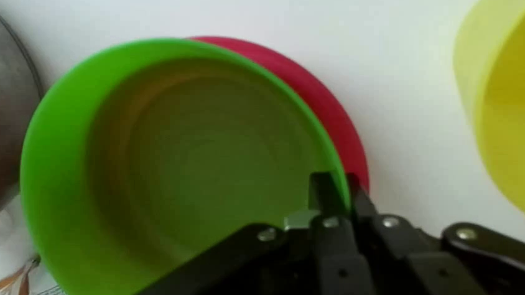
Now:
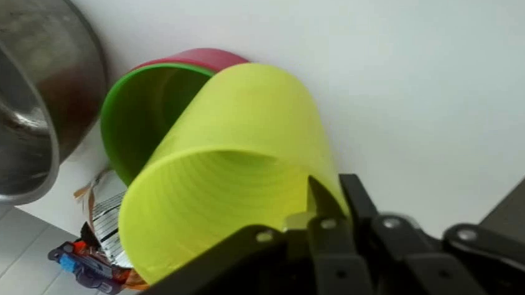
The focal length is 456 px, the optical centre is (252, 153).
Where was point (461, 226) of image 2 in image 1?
on the gripper
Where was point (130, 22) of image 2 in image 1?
[78, 33]
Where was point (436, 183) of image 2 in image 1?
[511, 222]
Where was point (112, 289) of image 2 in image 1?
out of view
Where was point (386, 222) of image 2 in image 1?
on the gripper
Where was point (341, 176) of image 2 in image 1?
moved
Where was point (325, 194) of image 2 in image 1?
on the gripper
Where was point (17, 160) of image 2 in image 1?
out of view
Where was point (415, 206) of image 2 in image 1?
hidden
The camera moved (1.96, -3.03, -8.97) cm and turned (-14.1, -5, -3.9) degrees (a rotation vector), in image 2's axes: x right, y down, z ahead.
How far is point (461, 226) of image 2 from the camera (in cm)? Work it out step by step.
Same point in image 1: it moves with the camera, so can't triangulate
Depth by eye ≈ 12.4 cm
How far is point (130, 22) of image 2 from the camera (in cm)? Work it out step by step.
Same point in image 1: (78, 33)
Lens distortion: small
Corrected for the turn = (78, 33) rotated by (14.1, 5, 3.9) degrees = (120, -104)
Shift in y = -104 − 22 = -126 px
Pixels from centre = -104 − 153 = -257 px
Depth = (focal length × move down − pixels from centre × move ahead) ÷ shift = (456 × (-3.03) − (-257) × (-8.97)) ÷ (-126) = (-1381.68 − 2305.29) ÷ (-126) = -3686.97 ÷ (-126) = 29.3 cm
